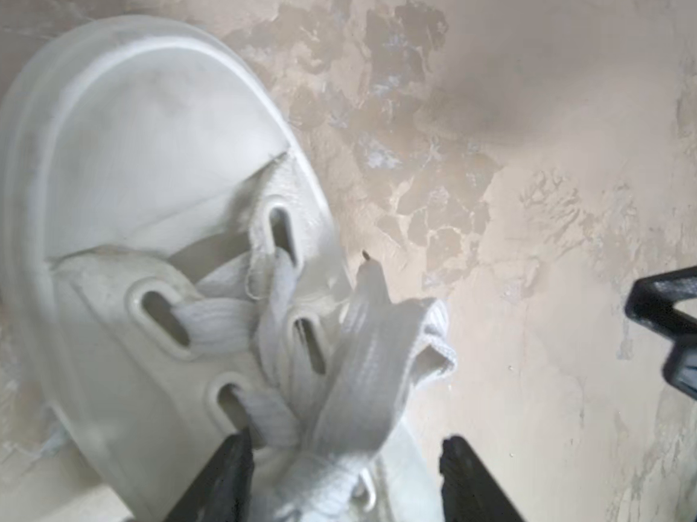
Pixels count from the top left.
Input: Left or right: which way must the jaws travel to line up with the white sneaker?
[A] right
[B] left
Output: B
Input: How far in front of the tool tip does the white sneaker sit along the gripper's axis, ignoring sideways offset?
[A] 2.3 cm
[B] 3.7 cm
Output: A
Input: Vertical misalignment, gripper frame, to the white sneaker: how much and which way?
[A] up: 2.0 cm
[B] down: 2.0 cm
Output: A
